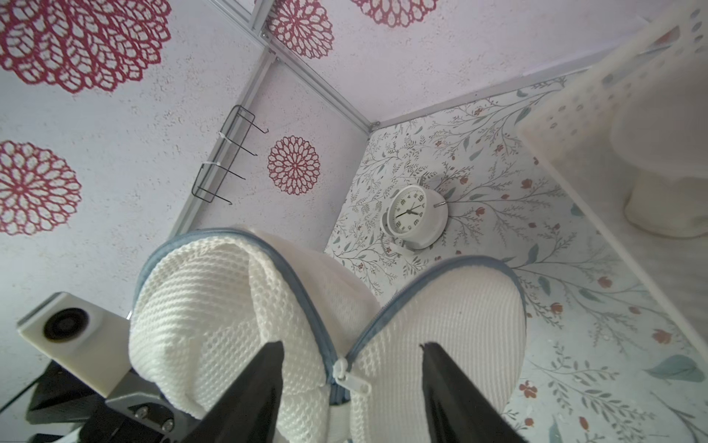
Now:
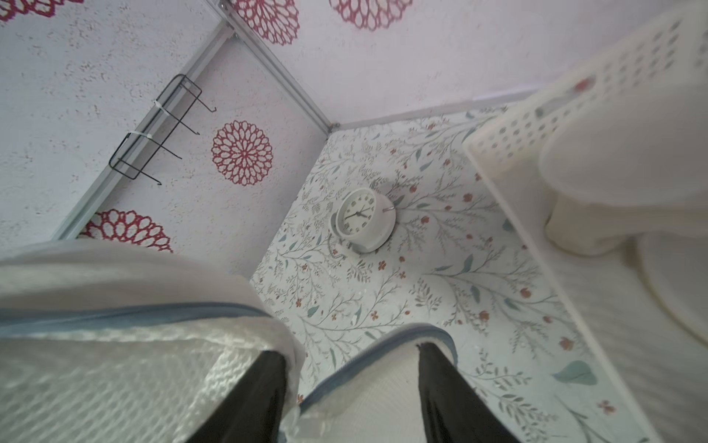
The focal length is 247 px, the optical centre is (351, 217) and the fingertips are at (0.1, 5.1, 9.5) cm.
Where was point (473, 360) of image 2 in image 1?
[547, 354]
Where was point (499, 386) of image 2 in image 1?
[580, 381]
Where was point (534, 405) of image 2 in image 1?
[624, 402]
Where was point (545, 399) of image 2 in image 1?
[638, 396]
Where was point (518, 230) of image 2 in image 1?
[587, 214]
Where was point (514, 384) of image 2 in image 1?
[598, 379]
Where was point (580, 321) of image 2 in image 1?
[674, 311]
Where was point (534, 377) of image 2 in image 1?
[623, 372]
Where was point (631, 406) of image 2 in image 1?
out of view
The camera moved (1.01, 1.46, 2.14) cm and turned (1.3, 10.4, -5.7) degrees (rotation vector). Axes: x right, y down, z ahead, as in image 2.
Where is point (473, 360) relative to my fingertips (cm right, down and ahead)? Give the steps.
Same point in image 1: (547, 354)
Lens distortion: small
With the camera's turn undone = (547, 354) rotated by (-1.3, -10.4, 5.7) degrees = (472, 361)
Shift in x = 472 - 473 = -1 px, too small to triangulate
Estimated depth ~ 29.5 cm
Right of the camera ~ 14.6 cm
Down from the camera ~ 16.0 cm
Offset = (right, down, depth) - fingertips = (14.6, 16.0, 29.5) - (0.1, 5.1, 9.5) = (14.5, 10.9, 20.0) cm
Would closing now pinch that exact spot? no
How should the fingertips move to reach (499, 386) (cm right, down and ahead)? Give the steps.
Same point in image 1: (580, 381)
Lens distortion: small
With the camera's turn undone = (580, 381) rotated by (-1.3, -10.4, 5.7) degrees = (496, 385)
Shift in x = 496 - 499 = -3 px, too small to triangulate
Estimated depth ~ 26.9 cm
Right of the camera ~ 16.2 cm
Down from the camera ~ 17.2 cm
Offset = (right, down, depth) - fingertips = (16.2, 17.2, 26.9) - (0.1, 5.1, 9.5) = (16.1, 12.1, 17.4) cm
Would closing now pinch that exact spot? no
